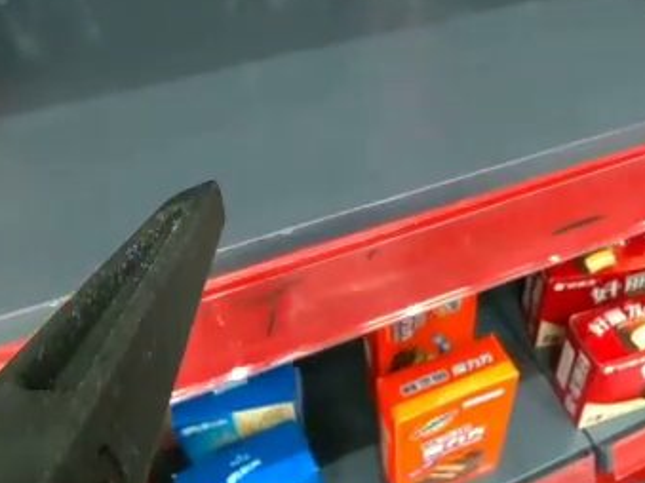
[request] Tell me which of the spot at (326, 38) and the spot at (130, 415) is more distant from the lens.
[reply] spot at (326, 38)
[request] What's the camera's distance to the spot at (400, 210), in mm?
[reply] 235
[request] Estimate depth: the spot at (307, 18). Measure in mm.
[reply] 341
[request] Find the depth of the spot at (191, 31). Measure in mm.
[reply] 340
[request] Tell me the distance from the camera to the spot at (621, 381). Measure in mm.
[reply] 532
